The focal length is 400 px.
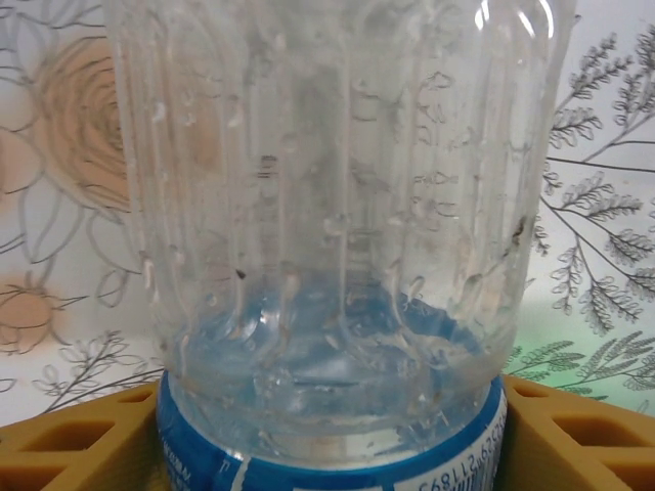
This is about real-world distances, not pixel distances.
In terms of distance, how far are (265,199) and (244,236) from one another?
0.011 metres

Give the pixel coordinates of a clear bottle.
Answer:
[338,204]

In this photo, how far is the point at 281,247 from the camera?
0.105 metres

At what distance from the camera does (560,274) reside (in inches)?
4.80

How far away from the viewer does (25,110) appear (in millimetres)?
87

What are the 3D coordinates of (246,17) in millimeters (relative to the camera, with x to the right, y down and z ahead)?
(-17, -50, 88)

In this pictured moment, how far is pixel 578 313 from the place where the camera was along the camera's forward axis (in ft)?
0.420

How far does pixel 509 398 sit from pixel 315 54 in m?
0.084

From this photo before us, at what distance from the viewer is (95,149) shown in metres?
0.091

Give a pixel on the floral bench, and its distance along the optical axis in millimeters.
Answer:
(604, 204), 117 millimeters

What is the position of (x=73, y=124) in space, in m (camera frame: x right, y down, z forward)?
(-0.056, -0.027, 0.089)

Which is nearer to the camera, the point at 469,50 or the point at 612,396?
the point at 469,50

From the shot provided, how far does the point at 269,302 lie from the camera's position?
108 millimetres

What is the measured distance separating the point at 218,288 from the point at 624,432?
0.089m

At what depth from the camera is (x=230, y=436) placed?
0.205ft

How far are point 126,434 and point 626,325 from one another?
0.149 metres

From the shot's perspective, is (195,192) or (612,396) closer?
(195,192)

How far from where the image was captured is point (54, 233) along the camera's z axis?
0.313ft
